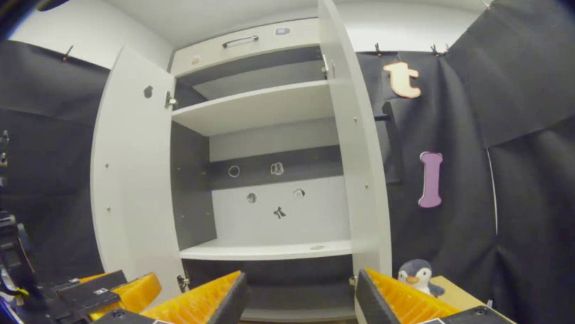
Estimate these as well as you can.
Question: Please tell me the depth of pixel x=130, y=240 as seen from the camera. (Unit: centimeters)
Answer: About 39.3cm from the camera.

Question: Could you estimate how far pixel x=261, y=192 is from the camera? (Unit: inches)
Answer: I'd estimate 32.9in.

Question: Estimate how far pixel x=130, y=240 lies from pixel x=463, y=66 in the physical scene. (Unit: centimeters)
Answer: Roughly 159.0cm in a straight line.

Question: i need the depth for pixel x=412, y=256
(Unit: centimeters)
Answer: Maybe 91.9cm.

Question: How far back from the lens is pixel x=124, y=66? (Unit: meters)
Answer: Its depth is about 0.404m.

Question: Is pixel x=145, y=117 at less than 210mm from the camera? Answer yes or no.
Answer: No.

